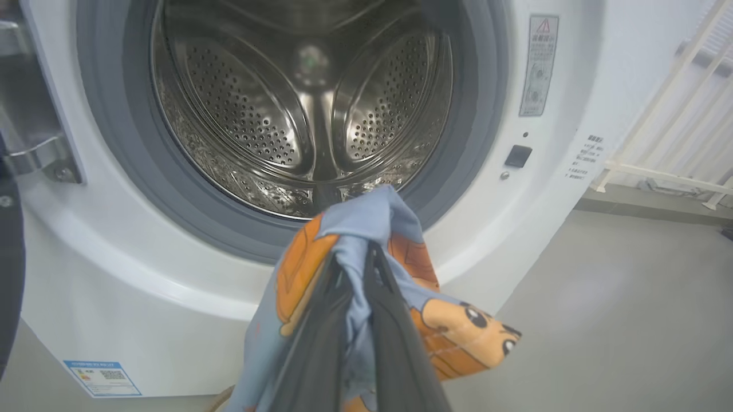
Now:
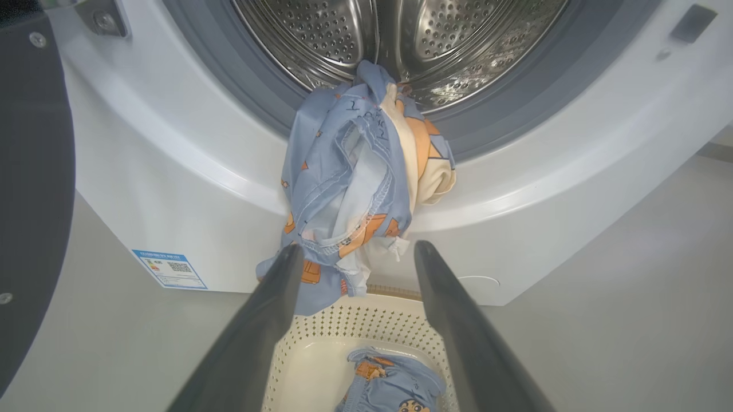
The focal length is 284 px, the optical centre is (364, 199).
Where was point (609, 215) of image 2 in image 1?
[506, 289]
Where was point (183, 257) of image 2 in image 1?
[117, 364]
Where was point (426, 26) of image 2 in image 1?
[353, 136]
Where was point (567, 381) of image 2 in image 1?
out of view
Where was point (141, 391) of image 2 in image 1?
out of view
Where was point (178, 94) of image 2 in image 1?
[125, 223]
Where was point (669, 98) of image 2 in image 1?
[517, 203]
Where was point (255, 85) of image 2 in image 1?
[194, 214]
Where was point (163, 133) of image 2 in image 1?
[108, 255]
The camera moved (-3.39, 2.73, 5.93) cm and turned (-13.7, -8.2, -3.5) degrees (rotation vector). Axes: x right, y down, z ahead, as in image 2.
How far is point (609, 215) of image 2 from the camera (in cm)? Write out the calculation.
In image 1: (506, 289)
Lens distortion: too large to triangulate
Estimated depth ≈ 30.4 cm
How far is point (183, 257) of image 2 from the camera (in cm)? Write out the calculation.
In image 1: (117, 364)
Lens distortion: too large to triangulate
Estimated depth ≈ 37.1 cm
